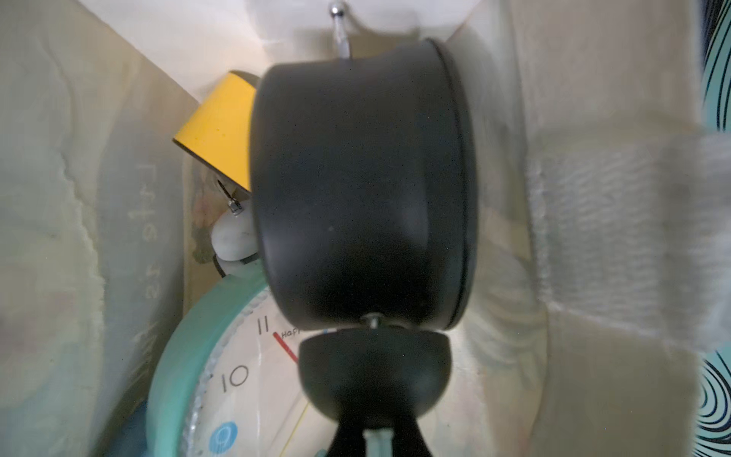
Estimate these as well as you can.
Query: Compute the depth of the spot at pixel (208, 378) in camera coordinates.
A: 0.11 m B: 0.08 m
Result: A: 0.11 m
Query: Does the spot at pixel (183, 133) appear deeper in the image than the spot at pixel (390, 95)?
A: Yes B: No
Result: A: Yes
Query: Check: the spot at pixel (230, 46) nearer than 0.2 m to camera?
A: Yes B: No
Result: A: Yes
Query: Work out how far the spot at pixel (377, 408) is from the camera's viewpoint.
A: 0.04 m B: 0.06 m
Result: B: 0.06 m
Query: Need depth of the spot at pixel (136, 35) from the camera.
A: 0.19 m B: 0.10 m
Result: B: 0.10 m
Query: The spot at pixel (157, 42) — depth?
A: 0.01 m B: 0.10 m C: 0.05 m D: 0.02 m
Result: B: 0.10 m
